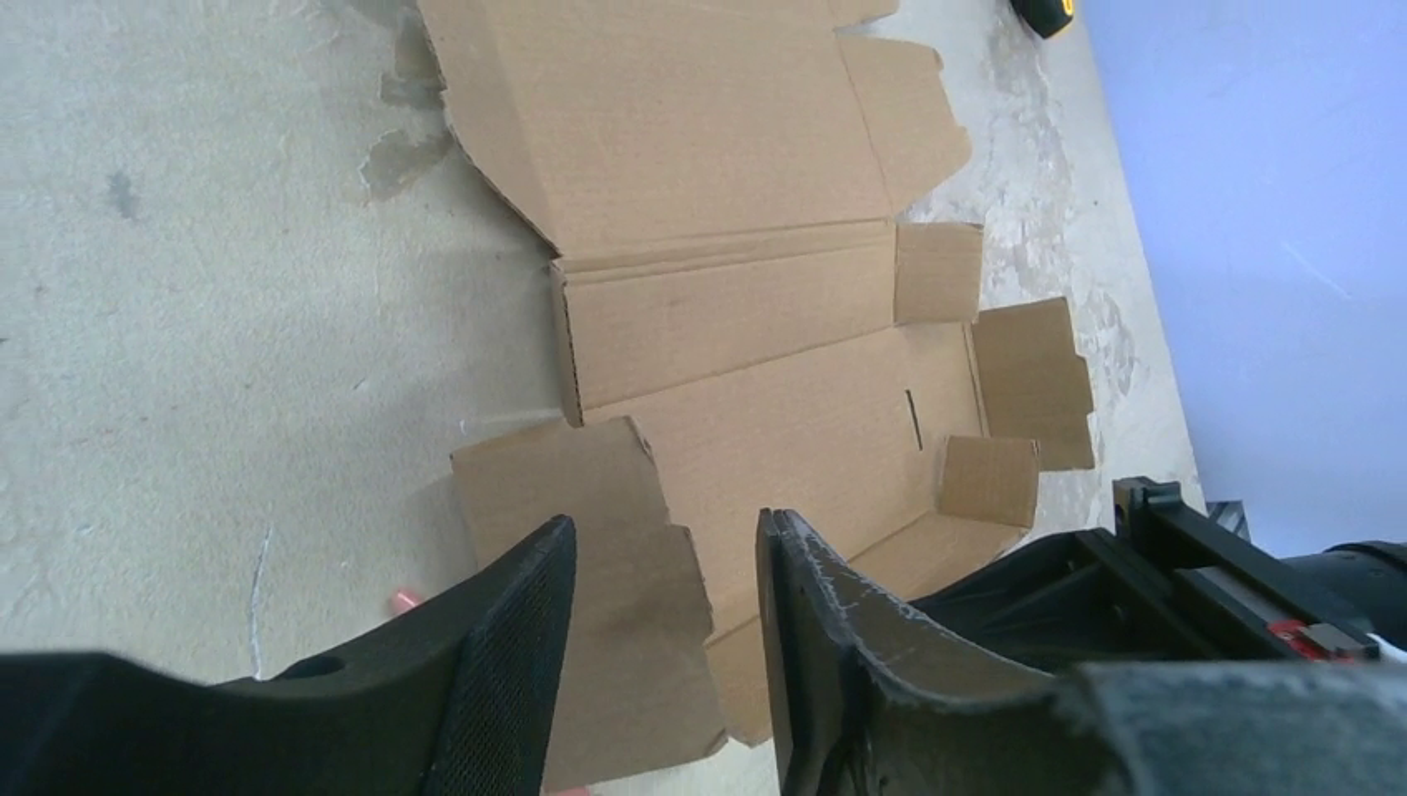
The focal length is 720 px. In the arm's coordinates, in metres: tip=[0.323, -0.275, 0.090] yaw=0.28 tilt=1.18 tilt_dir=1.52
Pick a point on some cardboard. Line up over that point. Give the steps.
Cardboard: pixel (710, 140)
Where the gripper would land: (601, 525)
Error right in the picture ≈ 0.059 m
Error up in the picture ≈ 0.144 m
Picture right, in the arm's axes = (cos(yaw), sin(yaw)) = (cos(0.28), sin(0.28)) = (0.961, 0.276)
Picture up, in the arm's axes = (-sin(yaw), cos(yaw)) = (-0.276, 0.961)
Move = error right × picture right + error up × picture up = 0.059 × (0.961, 0.276) + 0.144 × (-0.276, 0.961) = (0.017, 0.155) m
Target = tip + move = (0.323, -0.275) + (0.017, 0.155) = (0.340, -0.120) m
Distance to move = √(0.017² + 0.155²) = 0.156 m
Lined up already (within 0.02 m)? 0.156 ≥ 0.02, so no
